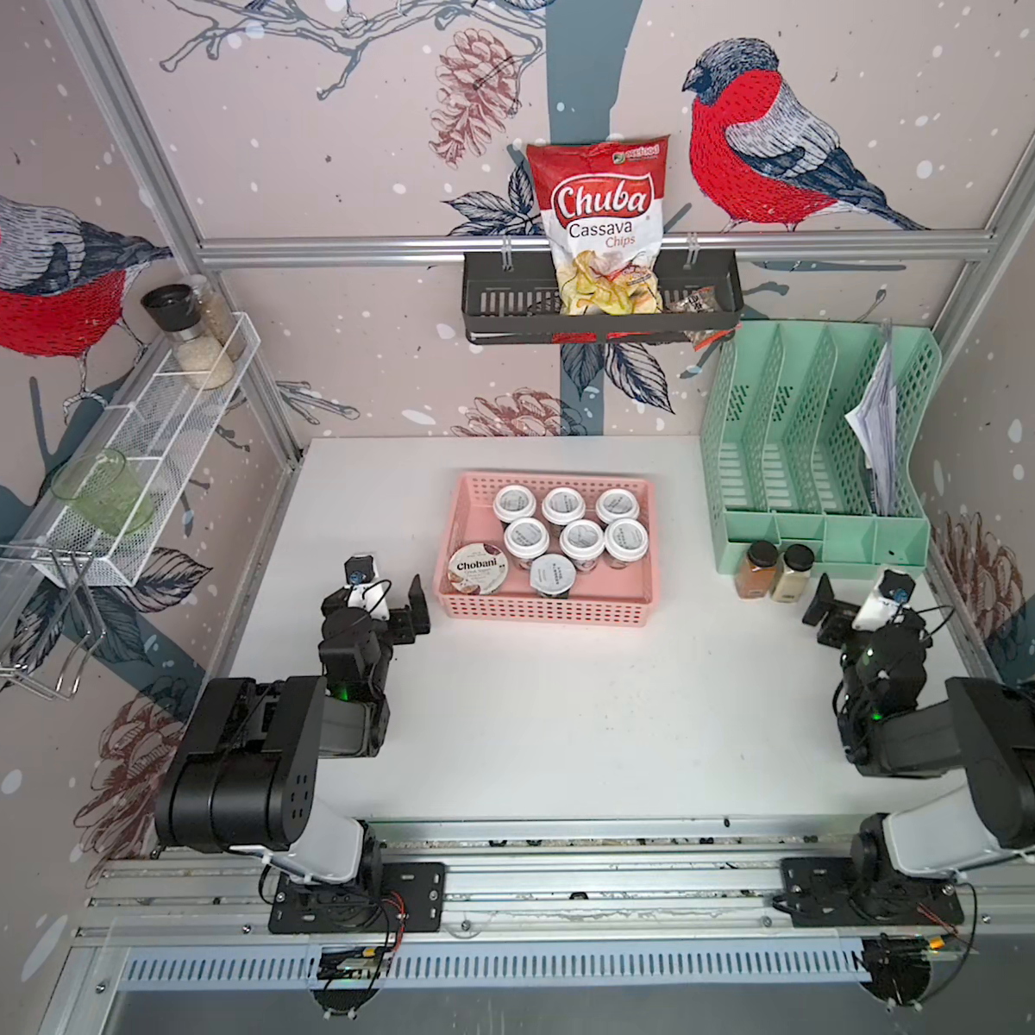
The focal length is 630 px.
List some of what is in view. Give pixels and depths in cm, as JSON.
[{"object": "Chobani yogurt cup", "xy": [478, 568], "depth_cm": 99.4}, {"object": "orange spice bottle", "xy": [749, 583], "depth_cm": 97.7}, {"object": "pink plastic basket", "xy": [524, 547], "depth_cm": 99.7}, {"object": "wire rack hanger", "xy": [28, 616], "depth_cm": 68.5}, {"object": "black lid spice jar", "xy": [176, 307], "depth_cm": 79.6}, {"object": "green glass cup", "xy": [101, 483], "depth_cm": 70.3}]
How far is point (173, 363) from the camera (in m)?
0.85
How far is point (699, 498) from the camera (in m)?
1.15
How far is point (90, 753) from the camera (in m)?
0.78
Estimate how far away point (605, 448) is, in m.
1.25
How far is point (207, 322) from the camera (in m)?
0.85
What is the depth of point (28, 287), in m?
0.69
